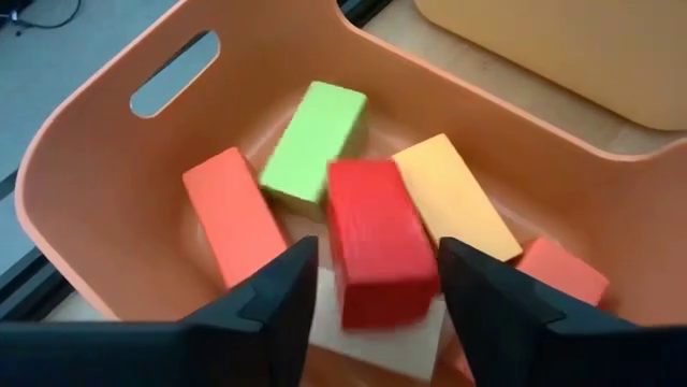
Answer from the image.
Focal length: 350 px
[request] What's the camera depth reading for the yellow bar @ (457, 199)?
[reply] ~14.2 cm
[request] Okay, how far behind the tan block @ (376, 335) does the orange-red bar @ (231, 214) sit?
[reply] ~2.4 cm
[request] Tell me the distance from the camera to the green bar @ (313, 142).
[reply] ~15.7 cm
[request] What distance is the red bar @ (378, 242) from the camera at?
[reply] ~10.8 cm
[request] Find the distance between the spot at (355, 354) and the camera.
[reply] ~12.2 cm
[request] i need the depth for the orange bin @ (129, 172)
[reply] ~14.1 cm
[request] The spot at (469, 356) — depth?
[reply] ~8.6 cm
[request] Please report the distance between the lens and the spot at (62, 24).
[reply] ~149.7 cm
